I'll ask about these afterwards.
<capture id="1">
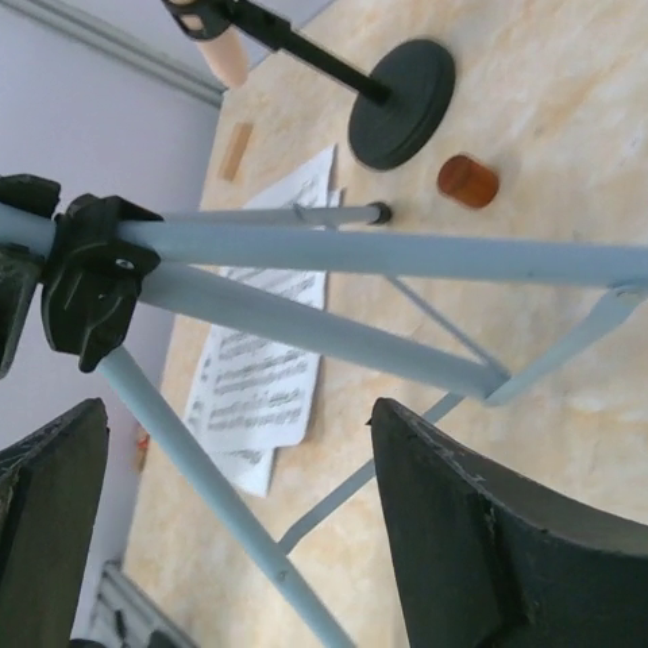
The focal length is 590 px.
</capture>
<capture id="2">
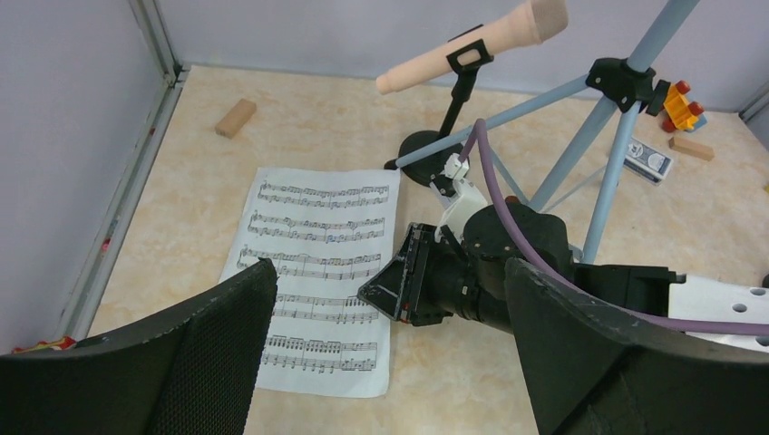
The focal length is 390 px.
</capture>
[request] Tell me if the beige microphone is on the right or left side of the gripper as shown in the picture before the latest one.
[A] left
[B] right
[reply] A
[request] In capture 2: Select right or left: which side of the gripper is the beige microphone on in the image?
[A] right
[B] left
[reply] A
